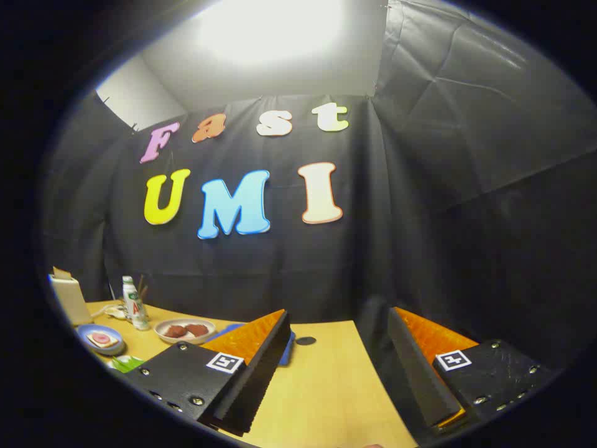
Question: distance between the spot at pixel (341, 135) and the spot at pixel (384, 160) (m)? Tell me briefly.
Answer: 0.257 m or so.

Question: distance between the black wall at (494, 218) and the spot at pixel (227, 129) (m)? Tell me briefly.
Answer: 1.219 m or so.

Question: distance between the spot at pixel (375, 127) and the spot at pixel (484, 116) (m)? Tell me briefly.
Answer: 0.622 m or so.

